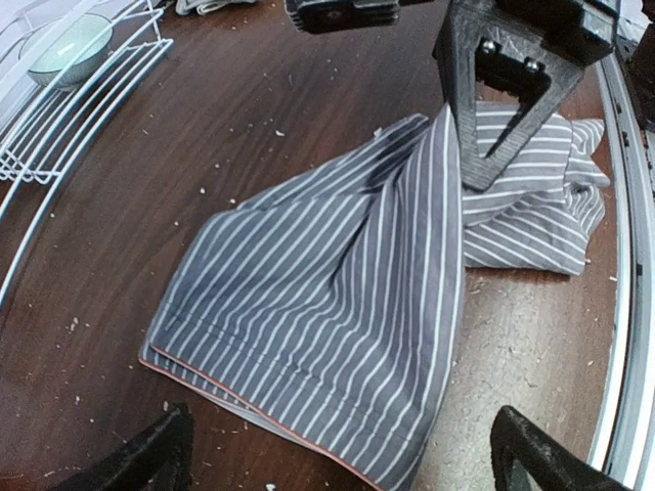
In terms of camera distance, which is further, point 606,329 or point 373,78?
point 373,78

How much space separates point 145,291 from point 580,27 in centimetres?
25.7

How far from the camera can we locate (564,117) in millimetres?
228

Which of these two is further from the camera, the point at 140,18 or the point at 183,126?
the point at 140,18

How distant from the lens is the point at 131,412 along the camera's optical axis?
0.156 meters

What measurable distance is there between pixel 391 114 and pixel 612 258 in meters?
0.183

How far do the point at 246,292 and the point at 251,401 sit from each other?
0.055 meters

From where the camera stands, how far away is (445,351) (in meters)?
0.128

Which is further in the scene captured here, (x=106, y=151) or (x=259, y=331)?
(x=106, y=151)

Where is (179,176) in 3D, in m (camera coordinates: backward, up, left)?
(-0.222, 0.056, 0.112)

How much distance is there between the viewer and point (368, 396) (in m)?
0.141

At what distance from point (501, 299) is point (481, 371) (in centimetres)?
4.1

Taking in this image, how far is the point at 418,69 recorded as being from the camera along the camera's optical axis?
0.255 meters

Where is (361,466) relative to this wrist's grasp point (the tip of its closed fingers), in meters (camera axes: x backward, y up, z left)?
(-0.034, -0.038, -0.010)

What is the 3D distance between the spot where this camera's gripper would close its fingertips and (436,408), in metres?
0.053

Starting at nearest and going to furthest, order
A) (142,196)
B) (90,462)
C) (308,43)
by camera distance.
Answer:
(90,462) → (142,196) → (308,43)

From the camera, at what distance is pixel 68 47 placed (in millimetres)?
267

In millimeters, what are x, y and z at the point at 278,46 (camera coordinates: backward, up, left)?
(-283, 198, 55)

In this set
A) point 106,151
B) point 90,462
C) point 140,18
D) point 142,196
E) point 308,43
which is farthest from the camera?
point 140,18

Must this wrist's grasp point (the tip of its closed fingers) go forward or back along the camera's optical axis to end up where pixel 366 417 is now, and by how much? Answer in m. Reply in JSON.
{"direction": "forward", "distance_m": 0.045}

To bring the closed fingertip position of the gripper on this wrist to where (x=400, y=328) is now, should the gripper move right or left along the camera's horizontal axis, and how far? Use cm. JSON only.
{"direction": "right", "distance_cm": 2.6}

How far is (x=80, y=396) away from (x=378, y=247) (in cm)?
20.0

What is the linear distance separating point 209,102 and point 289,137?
0.090m

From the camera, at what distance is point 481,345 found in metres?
0.162

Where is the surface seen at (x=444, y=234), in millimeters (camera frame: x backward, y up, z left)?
(-130, 8, -42)

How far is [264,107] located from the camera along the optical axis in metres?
0.244

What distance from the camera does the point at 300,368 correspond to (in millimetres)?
155
